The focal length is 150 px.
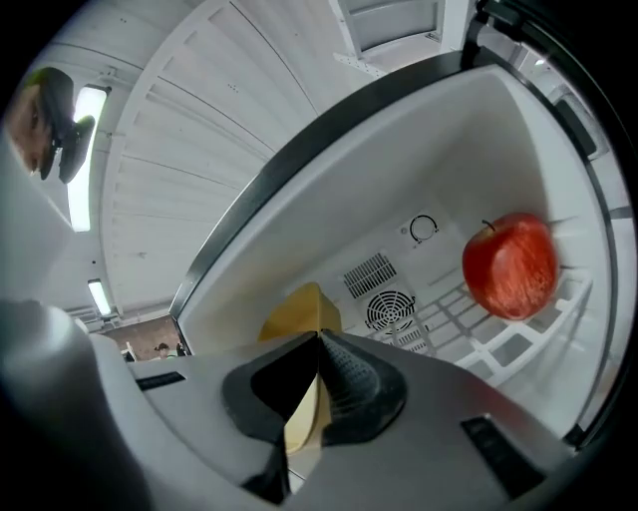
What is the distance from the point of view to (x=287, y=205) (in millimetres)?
72

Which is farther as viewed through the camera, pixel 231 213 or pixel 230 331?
pixel 230 331

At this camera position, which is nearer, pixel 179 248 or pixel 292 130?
pixel 292 130

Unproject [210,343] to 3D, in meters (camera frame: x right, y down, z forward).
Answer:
(-0.133, 0.108, 0.145)

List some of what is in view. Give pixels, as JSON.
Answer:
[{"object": "wire shelf", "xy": [491, 347]}]

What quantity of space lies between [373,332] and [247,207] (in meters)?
0.262

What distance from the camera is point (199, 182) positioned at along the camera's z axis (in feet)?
4.604

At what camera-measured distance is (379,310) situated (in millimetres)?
239

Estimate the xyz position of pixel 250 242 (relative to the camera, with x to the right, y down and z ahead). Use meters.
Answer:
(-0.039, -0.008, 0.081)

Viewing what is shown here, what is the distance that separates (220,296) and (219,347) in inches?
3.50

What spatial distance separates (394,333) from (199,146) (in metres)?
1.962

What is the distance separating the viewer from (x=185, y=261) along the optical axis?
7.939ft

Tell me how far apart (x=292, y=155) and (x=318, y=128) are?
0.018 m

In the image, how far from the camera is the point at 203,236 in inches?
87.77

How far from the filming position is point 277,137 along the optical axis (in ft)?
4.984

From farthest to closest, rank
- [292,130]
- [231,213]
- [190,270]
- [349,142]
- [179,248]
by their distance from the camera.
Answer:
[179,248] → [292,130] → [190,270] → [231,213] → [349,142]

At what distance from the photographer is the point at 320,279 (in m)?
0.285

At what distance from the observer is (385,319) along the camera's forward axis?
23.2 centimetres
